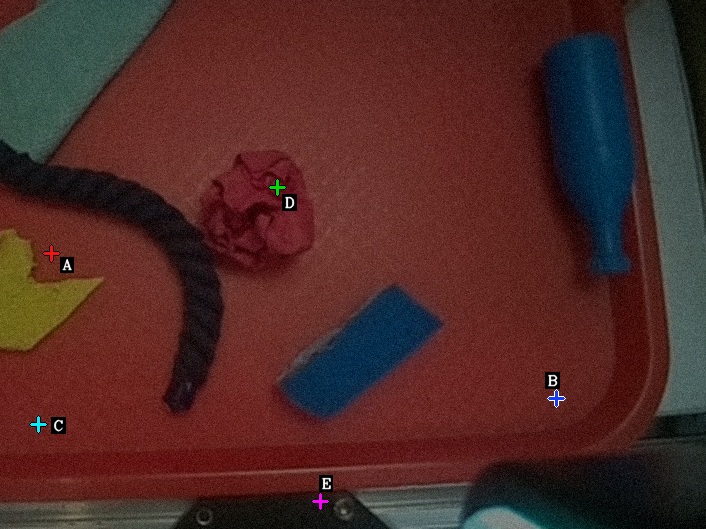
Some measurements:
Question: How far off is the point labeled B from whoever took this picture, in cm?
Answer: Around 30.3 cm.

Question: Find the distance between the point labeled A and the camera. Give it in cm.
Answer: Around 26.6 cm.

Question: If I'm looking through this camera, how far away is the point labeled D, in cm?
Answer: Around 24.9 cm.

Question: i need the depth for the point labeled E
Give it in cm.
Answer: Around 26.1 cm.

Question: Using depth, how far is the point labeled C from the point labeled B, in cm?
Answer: Around 23.8 cm.

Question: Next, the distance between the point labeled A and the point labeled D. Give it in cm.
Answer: Around 11.1 cm.

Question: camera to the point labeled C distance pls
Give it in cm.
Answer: Around 25.5 cm.

